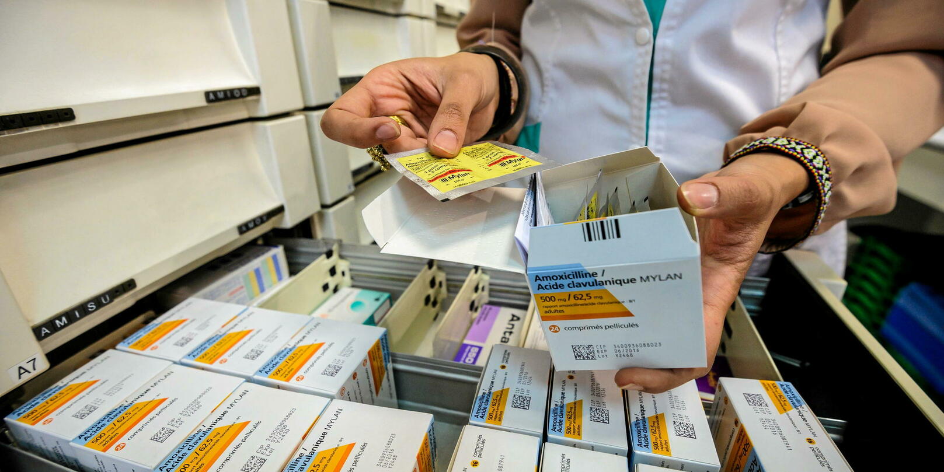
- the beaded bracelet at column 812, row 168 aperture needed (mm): 56
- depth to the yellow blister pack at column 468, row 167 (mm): 252
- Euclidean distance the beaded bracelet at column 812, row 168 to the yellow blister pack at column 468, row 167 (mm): 186
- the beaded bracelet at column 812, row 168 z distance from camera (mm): 270
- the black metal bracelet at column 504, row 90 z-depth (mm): 380
